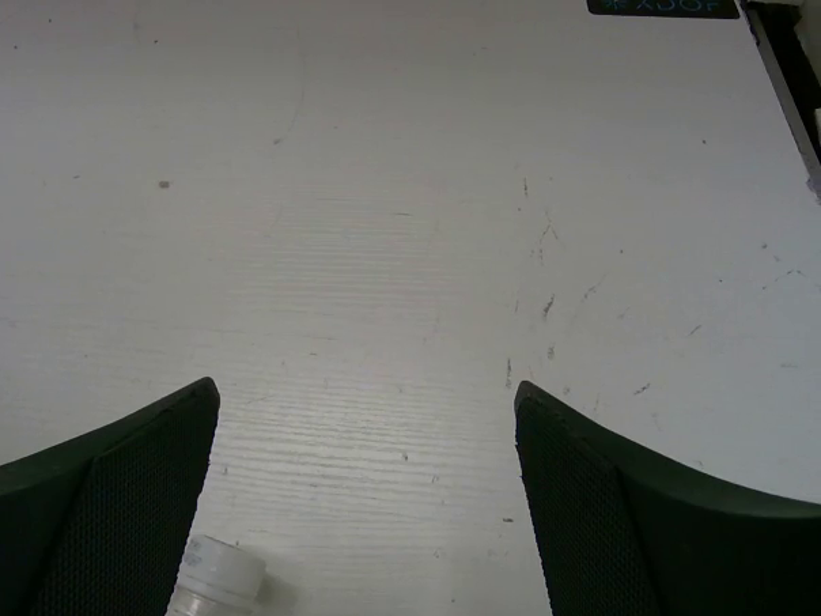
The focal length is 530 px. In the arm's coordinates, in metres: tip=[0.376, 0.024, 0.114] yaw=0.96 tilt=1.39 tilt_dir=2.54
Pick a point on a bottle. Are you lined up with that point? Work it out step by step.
Bottle: pixel (212, 605)
Spot straight below the gripper: (376, 480)
Offset right in the picture ~ -0.055 m
Offset up in the picture ~ -0.052 m
Picture right, in the arm's axes = (cos(yaw), sin(yaw)) = (cos(0.96), sin(0.96)) = (0.574, 0.819)
Picture up, in the arm's axes = (-sin(yaw), cos(yaw)) = (-0.819, 0.574)
Move = offset right * picture right + offset up * picture up = -0.055 * (0.574, 0.819) + (-0.052) * (-0.819, 0.574) = (0.011, -0.075) m
Target = tip + move = (0.376, 0.024) + (0.011, -0.075) = (0.387, -0.051) m
Distance to move = sqrt(0.011**2 + (-0.075)**2) = 0.076 m
Lined up (within 0.02 m)? 0.076 >= 0.02, so no
